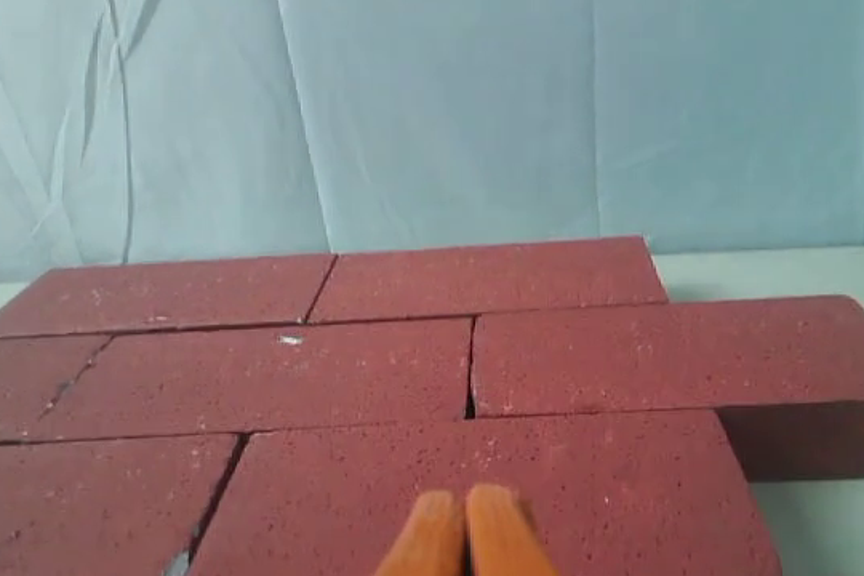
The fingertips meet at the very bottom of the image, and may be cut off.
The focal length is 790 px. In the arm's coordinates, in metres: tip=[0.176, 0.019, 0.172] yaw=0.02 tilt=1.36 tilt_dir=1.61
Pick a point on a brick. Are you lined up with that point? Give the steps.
Brick: pixel (818, 396)
Where the gripper would land if it went straight down: below the picture
Offset right in the picture ~ 0.163 m
Offset up in the picture ~ 0.238 m
Picture right, in the arm's axes = (cos(yaw), sin(yaw)) = (cos(0.02), sin(0.02)) = (1.000, 0.020)
Picture up, in the arm's axes = (-sin(yaw), cos(yaw)) = (-0.020, 1.000)
Move = offset right * picture right + offset up * picture up = 0.163 * (1.000, 0.020) + 0.238 * (-0.020, 1.000) = (0.158, 0.241) m
New position = tip + move = (0.176, 0.019) + (0.158, 0.241) = (0.334, 0.260) m
Distance to move = sqrt(0.158**2 + 0.241**2) = 0.288 m
Lined up (within 0.02 m)? 0.288 >= 0.02, so no
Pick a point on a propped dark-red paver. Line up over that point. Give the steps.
Propped dark-red paver: pixel (76, 524)
Where the gripper would land if it went straight down: below the picture
Offset right in the picture ~ -0.195 m
Offset up in the picture ~ 0.176 m
Picture right, in the arm's axes = (cos(yaw), sin(yaw)) = (cos(0.02), sin(0.02)) = (1.000, 0.020)
Picture up, in the arm's axes = (-sin(yaw), cos(yaw)) = (-0.020, 1.000)
Move = offset right * picture right + offset up * picture up = -0.195 * (1.000, 0.020) + 0.176 * (-0.020, 1.000) = (-0.199, 0.172) m
New position = tip + move = (0.176, 0.019) + (-0.199, 0.172) = (-0.023, 0.191) m
Distance to move = sqrt((-0.199)**2 + 0.172**2) = 0.263 m
Lined up already (within 0.02 m)? 0.263 >= 0.02, so no
